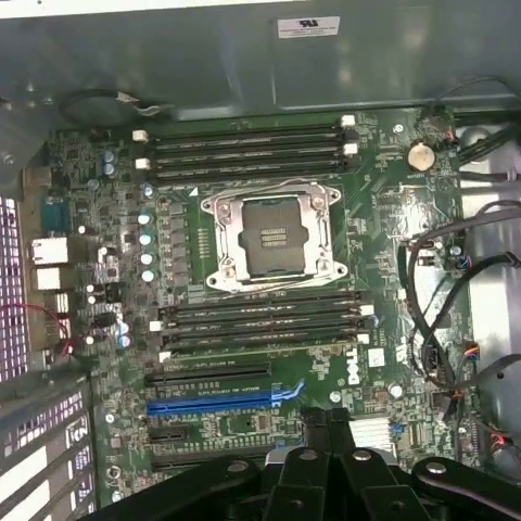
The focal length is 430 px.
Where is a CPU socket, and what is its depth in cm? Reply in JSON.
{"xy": [274, 228], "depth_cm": 31.3}
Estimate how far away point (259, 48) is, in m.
0.226
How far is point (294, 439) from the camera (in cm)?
31.4
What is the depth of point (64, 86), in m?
0.246
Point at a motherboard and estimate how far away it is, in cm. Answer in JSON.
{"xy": [215, 259], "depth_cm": 31.4}
